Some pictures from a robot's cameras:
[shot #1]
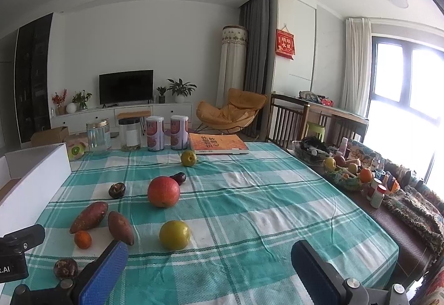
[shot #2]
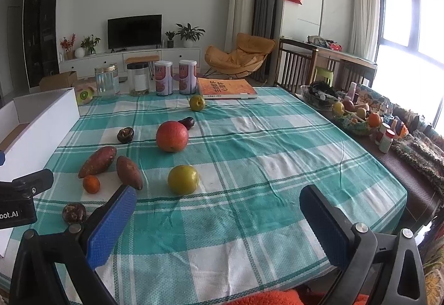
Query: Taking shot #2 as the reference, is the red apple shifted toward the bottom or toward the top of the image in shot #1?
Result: toward the bottom
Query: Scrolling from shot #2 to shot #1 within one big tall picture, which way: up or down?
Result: up
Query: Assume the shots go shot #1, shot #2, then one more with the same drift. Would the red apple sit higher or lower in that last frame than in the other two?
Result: higher
